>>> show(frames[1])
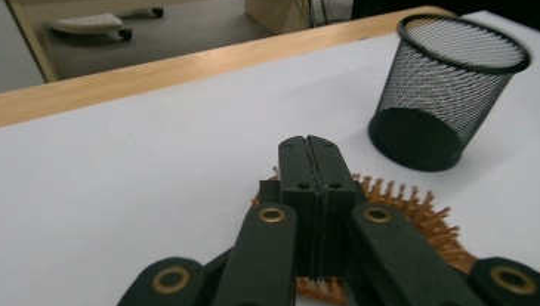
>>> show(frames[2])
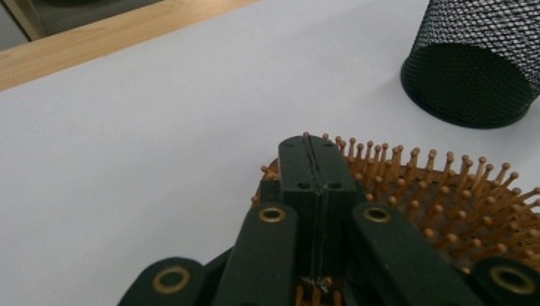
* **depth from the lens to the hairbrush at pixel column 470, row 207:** 124 mm
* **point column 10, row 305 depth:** 143 mm
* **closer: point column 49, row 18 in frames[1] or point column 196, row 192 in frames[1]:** point column 196, row 192 in frames[1]
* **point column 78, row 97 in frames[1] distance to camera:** 340 mm
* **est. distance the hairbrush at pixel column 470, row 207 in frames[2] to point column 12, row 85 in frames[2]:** 327 mm
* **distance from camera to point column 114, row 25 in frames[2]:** 312 mm
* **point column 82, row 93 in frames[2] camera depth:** 225 mm
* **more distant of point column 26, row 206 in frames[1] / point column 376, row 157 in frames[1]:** point column 376, row 157 in frames[1]
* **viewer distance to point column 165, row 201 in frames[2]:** 172 mm
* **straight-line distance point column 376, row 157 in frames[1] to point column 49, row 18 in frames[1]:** 1309 mm
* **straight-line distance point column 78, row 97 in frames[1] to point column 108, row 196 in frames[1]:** 170 mm
